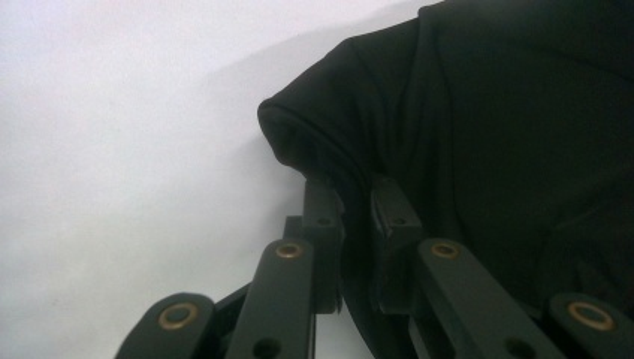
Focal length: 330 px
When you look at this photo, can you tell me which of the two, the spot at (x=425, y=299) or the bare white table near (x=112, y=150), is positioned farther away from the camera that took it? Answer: the bare white table near (x=112, y=150)
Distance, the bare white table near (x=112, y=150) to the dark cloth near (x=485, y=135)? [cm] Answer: 13.7 centimeters
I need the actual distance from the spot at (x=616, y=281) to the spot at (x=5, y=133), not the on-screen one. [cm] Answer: 23.8 centimeters
